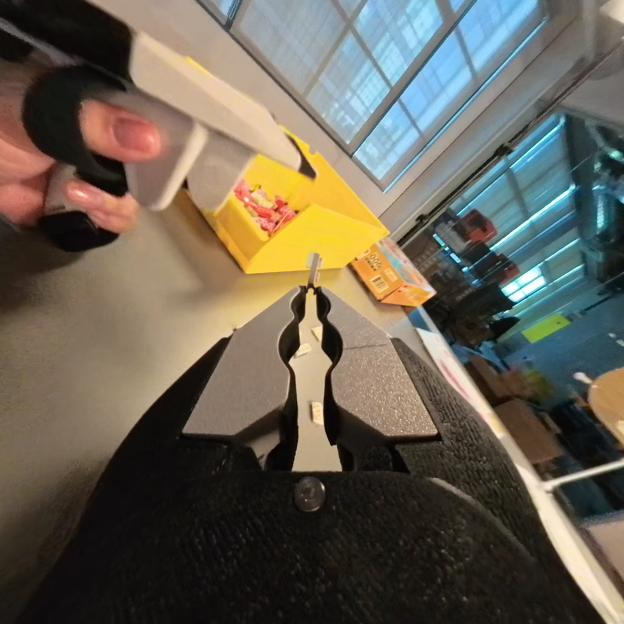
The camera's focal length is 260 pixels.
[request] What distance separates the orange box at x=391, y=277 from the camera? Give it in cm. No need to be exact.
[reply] Depth: 49 cm.
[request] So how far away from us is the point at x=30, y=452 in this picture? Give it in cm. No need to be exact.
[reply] Roughly 10 cm.
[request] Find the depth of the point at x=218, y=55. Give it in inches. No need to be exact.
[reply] Depth: 82 in.
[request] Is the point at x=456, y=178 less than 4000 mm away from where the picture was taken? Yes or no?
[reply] Yes
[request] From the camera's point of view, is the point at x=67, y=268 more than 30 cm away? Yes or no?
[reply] No
